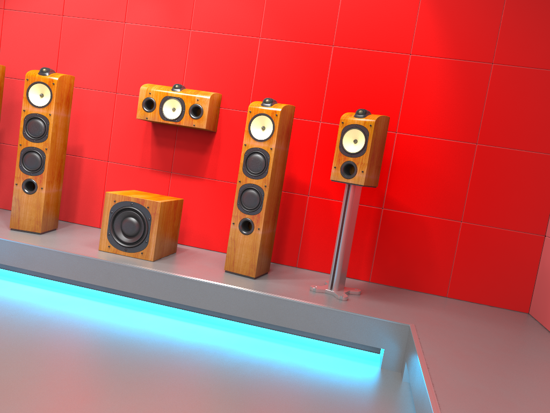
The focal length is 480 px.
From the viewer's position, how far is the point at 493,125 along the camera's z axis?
2.97 meters

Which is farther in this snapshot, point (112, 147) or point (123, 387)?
point (112, 147)

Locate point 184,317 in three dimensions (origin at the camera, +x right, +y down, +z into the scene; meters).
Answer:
(-0.51, 0.63, 2.70)

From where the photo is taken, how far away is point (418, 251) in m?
3.11

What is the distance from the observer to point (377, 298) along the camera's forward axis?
2.79 m

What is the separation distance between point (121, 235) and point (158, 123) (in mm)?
947

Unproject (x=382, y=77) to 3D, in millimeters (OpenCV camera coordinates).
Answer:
(697, -833, 3084)

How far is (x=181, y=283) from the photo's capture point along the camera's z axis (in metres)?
2.60

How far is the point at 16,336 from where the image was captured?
2.12 m

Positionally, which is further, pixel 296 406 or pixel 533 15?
pixel 533 15

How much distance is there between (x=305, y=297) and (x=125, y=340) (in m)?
0.94

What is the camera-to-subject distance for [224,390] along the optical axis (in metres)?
1.94

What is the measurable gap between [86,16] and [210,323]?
2.40 m

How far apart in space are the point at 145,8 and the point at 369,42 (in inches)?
62.7

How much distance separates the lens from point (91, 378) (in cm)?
187

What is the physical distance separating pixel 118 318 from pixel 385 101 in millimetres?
2081

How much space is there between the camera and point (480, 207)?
119 inches

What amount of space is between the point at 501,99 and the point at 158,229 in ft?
7.36

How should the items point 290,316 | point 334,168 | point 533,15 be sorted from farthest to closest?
1. point 533,15
2. point 334,168
3. point 290,316

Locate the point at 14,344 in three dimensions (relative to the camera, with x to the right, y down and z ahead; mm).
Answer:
(-1117, 594, 2044)

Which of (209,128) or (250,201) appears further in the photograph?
(209,128)

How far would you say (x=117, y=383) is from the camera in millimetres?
1861

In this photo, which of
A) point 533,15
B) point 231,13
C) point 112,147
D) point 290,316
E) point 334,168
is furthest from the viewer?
point 112,147
